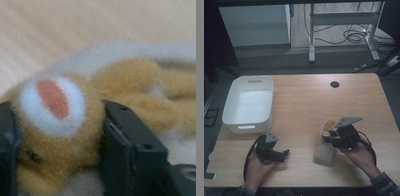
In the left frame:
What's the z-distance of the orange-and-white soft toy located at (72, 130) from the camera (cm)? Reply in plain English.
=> From the viewpoint of this photo, the orange-and-white soft toy located at (72, 130) is 9.6 cm away.
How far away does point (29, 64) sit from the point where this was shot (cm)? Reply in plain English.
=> Point (29, 64) sits 20.9 cm from the camera.
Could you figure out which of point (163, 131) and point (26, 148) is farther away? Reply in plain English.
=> When point (163, 131) and point (26, 148) are compared by camera distance, the farther is point (163, 131).
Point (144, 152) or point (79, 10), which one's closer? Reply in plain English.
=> In the comparison between point (79, 10) and point (144, 152), the closer to the camera is point (144, 152).
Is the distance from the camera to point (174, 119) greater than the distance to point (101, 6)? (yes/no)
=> No.
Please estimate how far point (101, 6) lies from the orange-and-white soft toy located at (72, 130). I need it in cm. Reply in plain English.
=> The actual distance between point (101, 6) and the orange-and-white soft toy located at (72, 130) is close to 16.8 cm.
